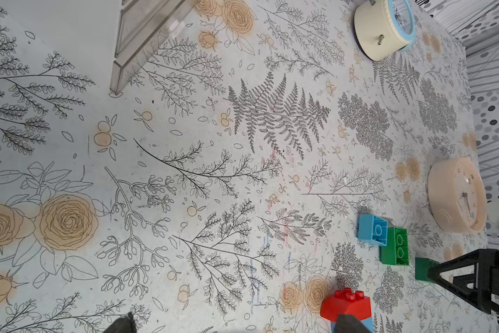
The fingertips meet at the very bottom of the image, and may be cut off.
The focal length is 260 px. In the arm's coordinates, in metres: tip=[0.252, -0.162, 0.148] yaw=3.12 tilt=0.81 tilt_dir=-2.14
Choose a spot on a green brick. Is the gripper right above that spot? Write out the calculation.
Green brick: pixel (393, 253)
Where the gripper would land: (149, 277)
Gap right in the picture ≈ 0.314 m
Gap up in the picture ≈ 0.009 m
Picture right, in the arm's axes = (cos(yaw), sin(yaw)) = (cos(3.12), sin(3.12)) = (-1.000, 0.022)
Picture up, in the arm's axes = (-sin(yaw), cos(yaw)) = (-0.022, -1.000)
Move = gap right * picture right + gap up * picture up = 0.314 * (-1.000, 0.022) + 0.009 * (-0.022, -1.000) = (-0.314, -0.002) m
Target = tip + move = (0.252, -0.162) + (-0.314, -0.002) = (-0.062, -0.164) m
Distance to move = sqrt((-0.314)^2 + (-0.002)^2) = 0.314 m
Lined up (within 0.02 m)? 0.314 >= 0.02, so no
